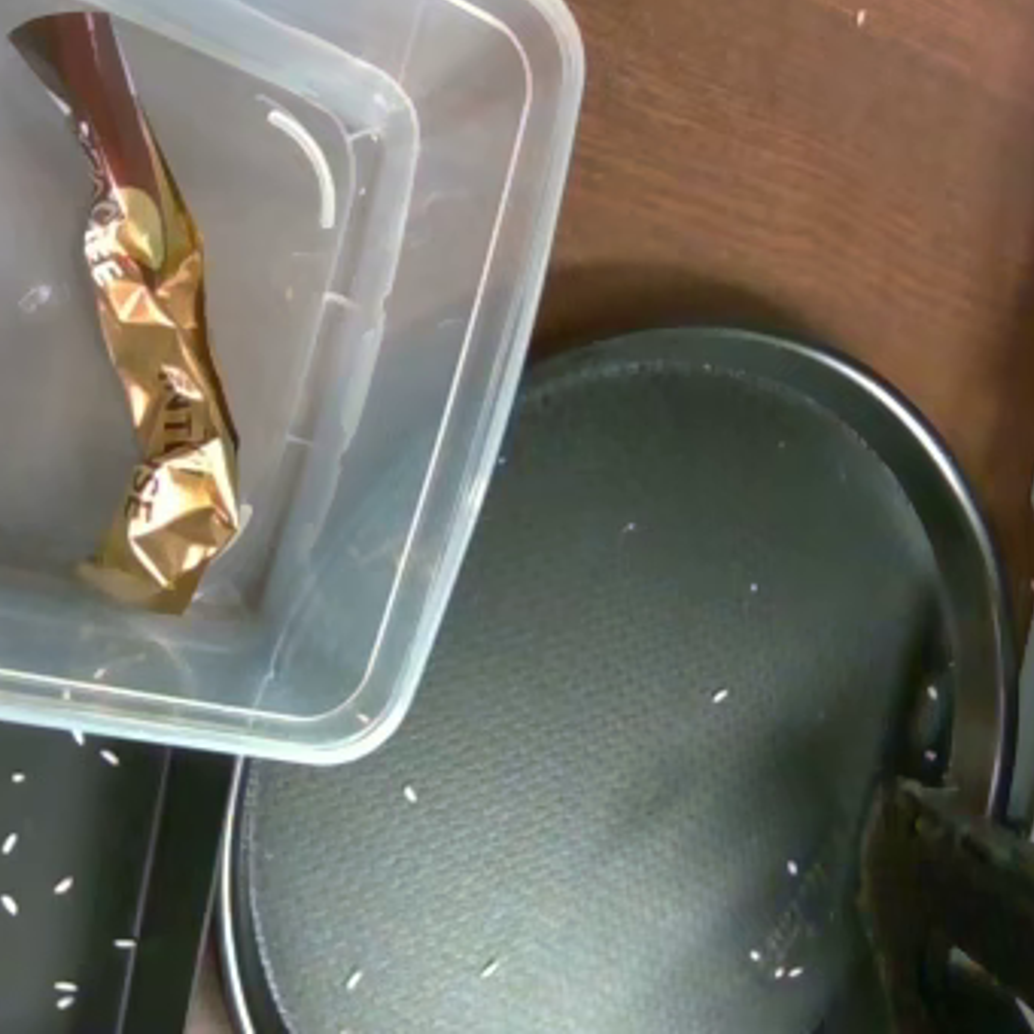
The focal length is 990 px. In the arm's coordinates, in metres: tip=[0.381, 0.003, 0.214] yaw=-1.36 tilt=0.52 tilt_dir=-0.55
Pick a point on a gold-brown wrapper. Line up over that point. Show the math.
Gold-brown wrapper: pixel (174, 530)
Where the gripper would land: (125, 550)
Offset right in the image ≈ 0.014 m
Offset up in the image ≈ 0.006 m
Image right, in the arm's axes = (cos(yaw), sin(yaw)) = (cos(-1.36), sin(-1.36)) = (0.209, -0.978)
Image up, in the arm's axes = (-sin(yaw), cos(yaw)) = (0.978, 0.209)
Move = offset right · image right + offset up · image up = 0.014 · (0.209, -0.978) + 0.006 · (0.978, 0.209) = (0.009, -0.012) m
Goal = tip + move = (0.381, 0.003) + (0.009, -0.012) = (0.390, -0.009) m
Distance to move = √(0.009² + (-0.012)²) = 0.015 m
Already lined up (within 0.02 m)? 0.015 < 0.02, so yes
